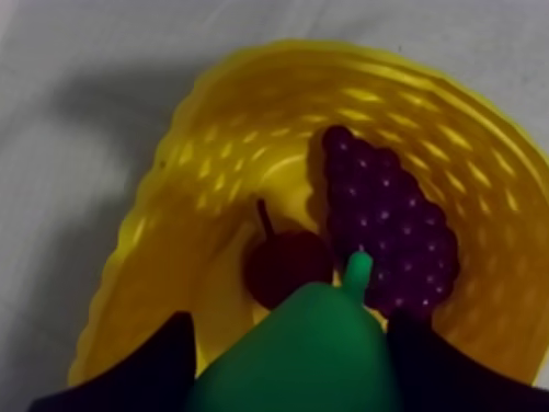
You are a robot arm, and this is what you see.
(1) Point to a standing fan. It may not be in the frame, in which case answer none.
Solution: none
